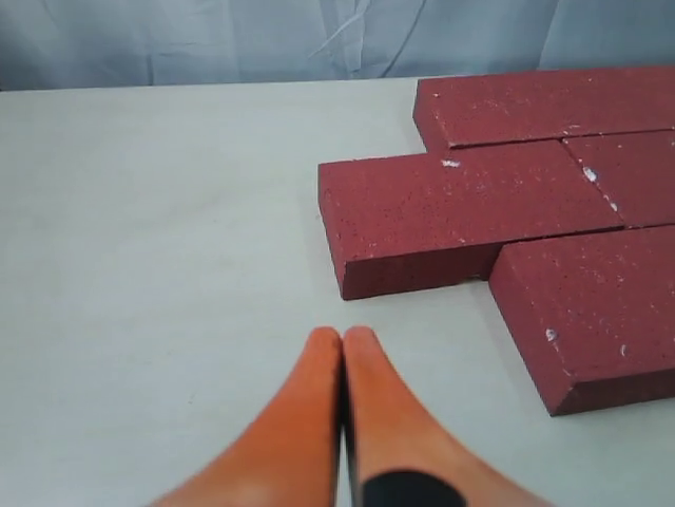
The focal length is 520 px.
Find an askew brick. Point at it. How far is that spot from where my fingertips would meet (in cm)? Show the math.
Where the fingertips would meet: at (343, 368), depth ≈ 12.0 cm
Askew brick: at (586, 301), depth ≈ 37.3 cm
Ahead = object depth - fingertip depth = 37.3 - 12.0 = 25.3 cm
Right of the fingertips ≈ 17.7 cm
Down from the fingertips ≈ 1.9 cm
Distance = √(ahead² + right² + down²) = √(25.3² + 17.7² + 1.9²) = 30.9 cm
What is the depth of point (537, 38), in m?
0.692
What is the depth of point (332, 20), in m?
0.630
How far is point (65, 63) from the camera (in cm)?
62.4
